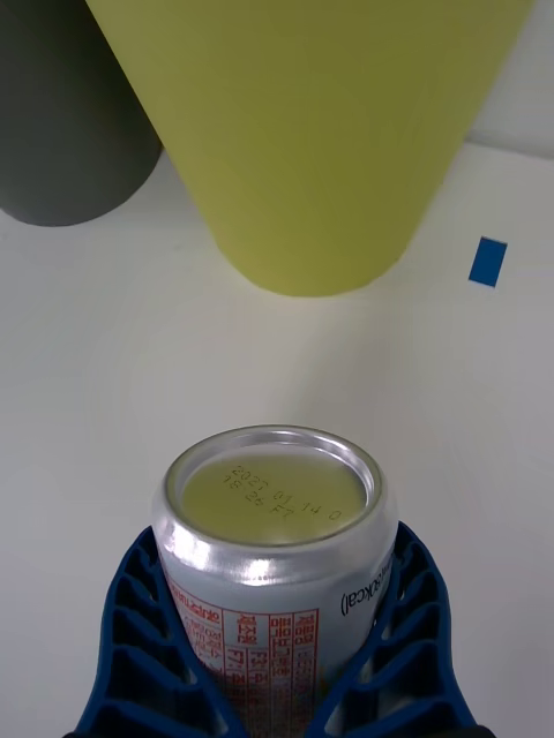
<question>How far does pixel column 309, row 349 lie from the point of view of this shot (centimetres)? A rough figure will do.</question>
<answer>31 centimetres.</answer>
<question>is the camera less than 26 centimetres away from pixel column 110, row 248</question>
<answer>No.</answer>
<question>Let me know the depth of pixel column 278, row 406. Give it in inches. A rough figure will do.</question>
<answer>12 inches.</answer>
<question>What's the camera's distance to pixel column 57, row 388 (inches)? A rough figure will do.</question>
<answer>12 inches.</answer>
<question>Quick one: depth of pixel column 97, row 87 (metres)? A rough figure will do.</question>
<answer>0.27 metres.</answer>
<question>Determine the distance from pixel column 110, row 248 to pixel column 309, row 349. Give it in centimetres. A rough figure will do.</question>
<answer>17 centimetres.</answer>
